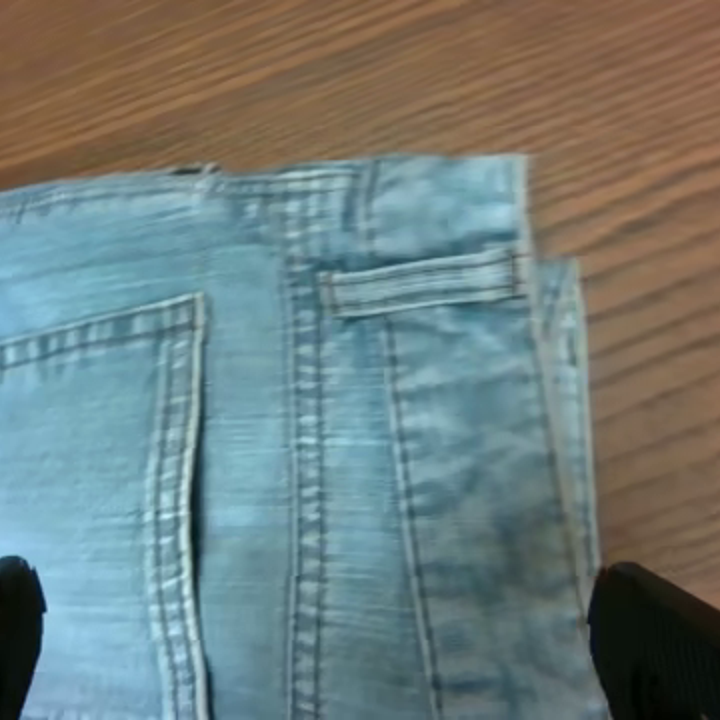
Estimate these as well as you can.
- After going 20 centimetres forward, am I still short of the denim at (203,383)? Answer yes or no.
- No.
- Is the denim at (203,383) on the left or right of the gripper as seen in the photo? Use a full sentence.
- The side of the gripper that the denim at (203,383) is on is the left.
